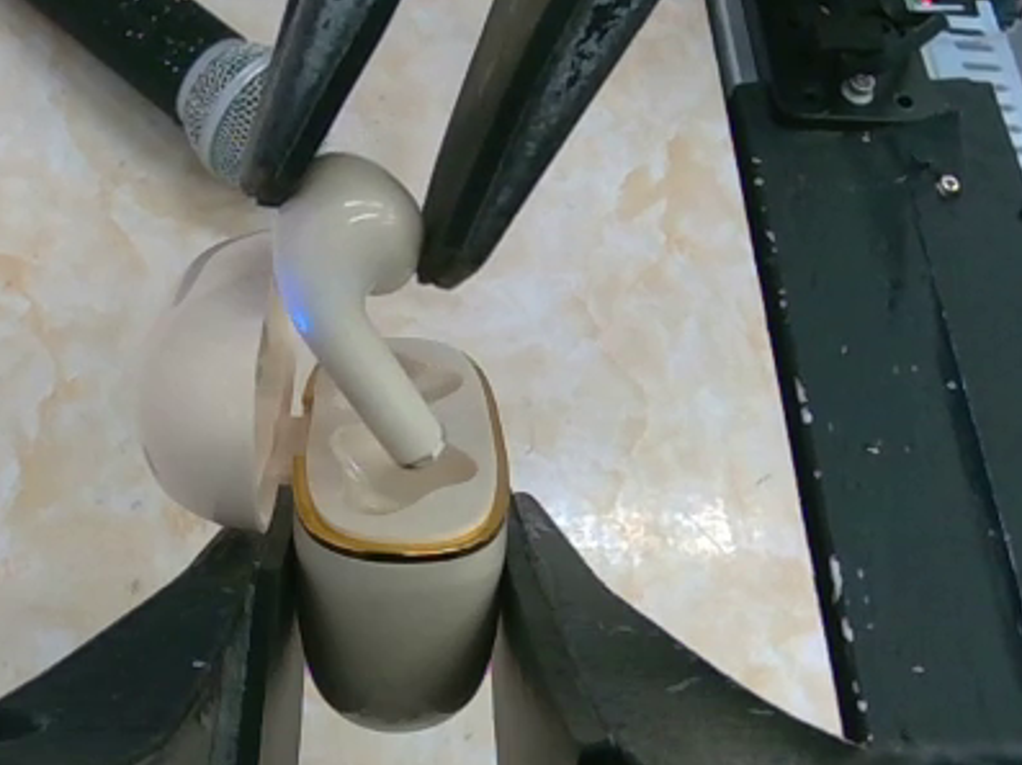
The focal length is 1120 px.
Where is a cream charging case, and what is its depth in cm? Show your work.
Pixel: (395, 526)
Opposite edges: (194, 264), (490, 647)
Size in pixels = √((490 - 194)² + (647 - 264)²) = 484 px
Physical size ≈ 4.9 cm
Distance = focal length · physical size / size in pixels = 1120 · 4.9 / 484 = 11.3 cm
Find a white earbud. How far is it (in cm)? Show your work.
Pixel: (348, 222)
Opposite edges: (337, 152), (366, 424)
Size in pixels = √((366 - 337)² + (424 - 152)²) = 274 px
Physical size ≈ 2.6 cm
Distance = focal length · physical size / size in pixels = 1120 · 2.6 / 274 = 10.6 cm
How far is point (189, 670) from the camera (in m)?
0.086
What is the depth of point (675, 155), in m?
0.442
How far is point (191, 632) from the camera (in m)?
0.095
